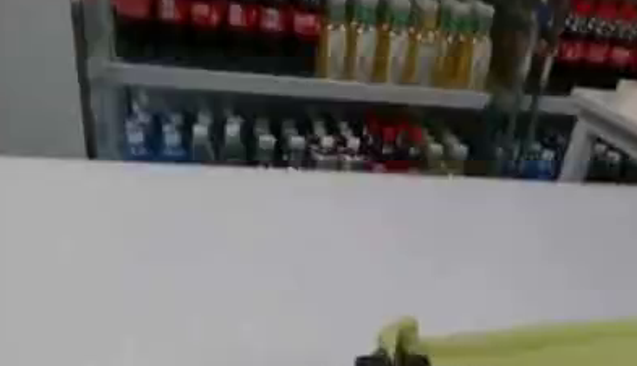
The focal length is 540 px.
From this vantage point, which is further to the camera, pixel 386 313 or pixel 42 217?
pixel 42 217

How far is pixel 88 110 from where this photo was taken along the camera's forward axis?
3.581ft

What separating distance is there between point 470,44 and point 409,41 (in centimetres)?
15.7

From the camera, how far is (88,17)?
1061 mm

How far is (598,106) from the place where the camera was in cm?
109.8

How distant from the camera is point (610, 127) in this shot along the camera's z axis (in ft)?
3.579

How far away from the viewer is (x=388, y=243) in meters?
0.451

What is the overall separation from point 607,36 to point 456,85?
433mm

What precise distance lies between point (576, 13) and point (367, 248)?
118.3cm

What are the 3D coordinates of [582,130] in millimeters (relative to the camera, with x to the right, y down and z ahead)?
(607, -120, 1197)

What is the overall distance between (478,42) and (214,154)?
2.231 ft

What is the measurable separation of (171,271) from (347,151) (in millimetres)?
949

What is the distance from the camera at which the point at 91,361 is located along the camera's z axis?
299 mm

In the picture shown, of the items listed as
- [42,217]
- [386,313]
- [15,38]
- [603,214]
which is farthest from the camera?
[15,38]

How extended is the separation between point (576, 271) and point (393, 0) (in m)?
0.935

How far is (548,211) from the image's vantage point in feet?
1.781

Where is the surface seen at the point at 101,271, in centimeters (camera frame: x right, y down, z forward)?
(-15.0, 6.2, 37.7)

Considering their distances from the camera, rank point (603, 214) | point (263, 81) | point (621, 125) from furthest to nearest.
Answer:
point (263, 81)
point (621, 125)
point (603, 214)

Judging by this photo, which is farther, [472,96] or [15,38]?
[15,38]

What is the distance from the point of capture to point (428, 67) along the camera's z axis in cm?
127.7

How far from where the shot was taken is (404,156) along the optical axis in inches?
52.48

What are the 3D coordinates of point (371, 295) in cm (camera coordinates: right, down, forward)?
(4.0, 8.2, 38.3)

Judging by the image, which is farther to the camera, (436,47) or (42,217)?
(436,47)
